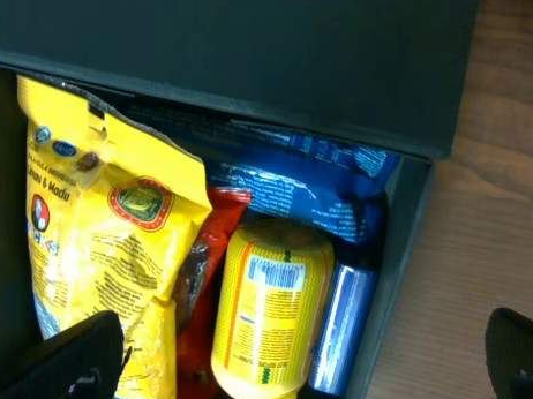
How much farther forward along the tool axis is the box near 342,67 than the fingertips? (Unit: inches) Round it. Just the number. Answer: 3
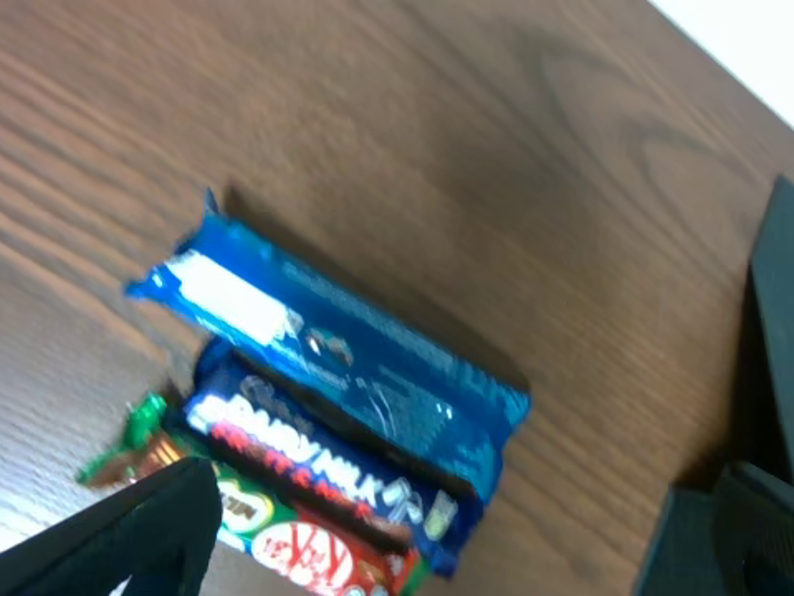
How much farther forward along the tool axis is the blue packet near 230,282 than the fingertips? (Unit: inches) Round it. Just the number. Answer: 4
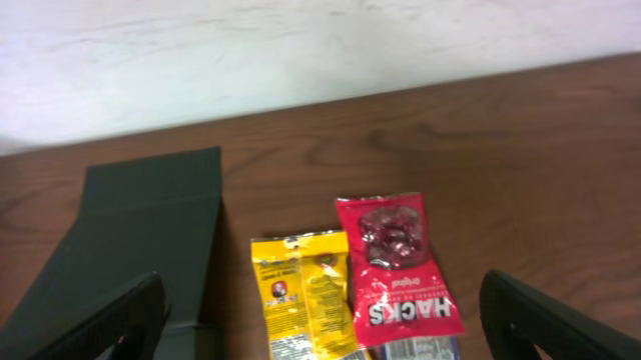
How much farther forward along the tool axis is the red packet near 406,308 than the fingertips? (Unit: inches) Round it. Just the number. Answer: 7
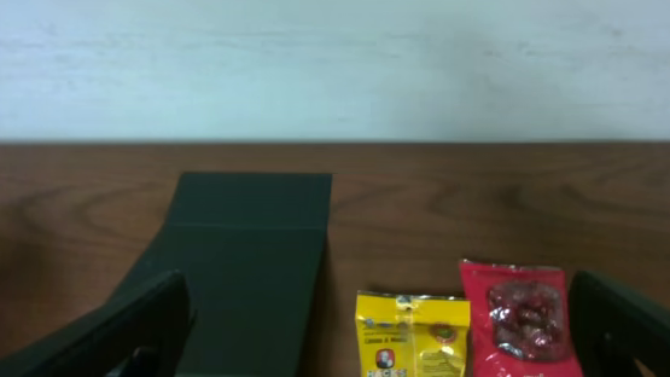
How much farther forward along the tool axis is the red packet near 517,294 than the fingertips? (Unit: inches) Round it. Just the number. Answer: 9
